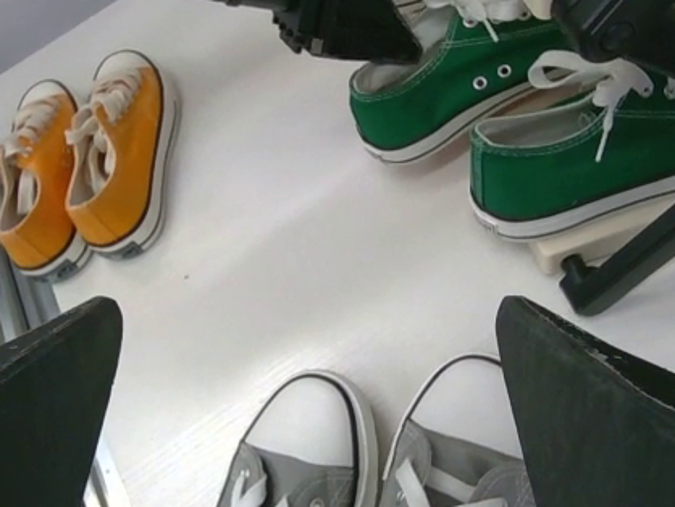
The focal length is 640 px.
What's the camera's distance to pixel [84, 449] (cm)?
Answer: 12.6
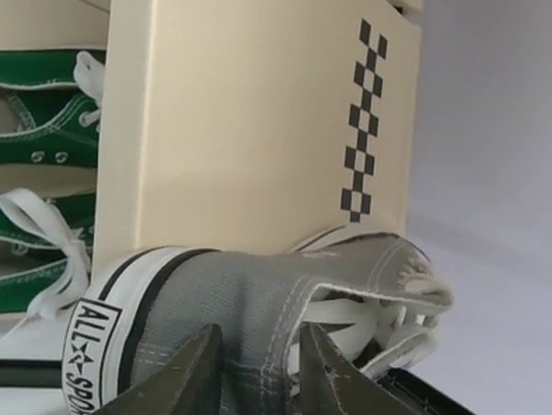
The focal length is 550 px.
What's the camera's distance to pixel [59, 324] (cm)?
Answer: 41.9
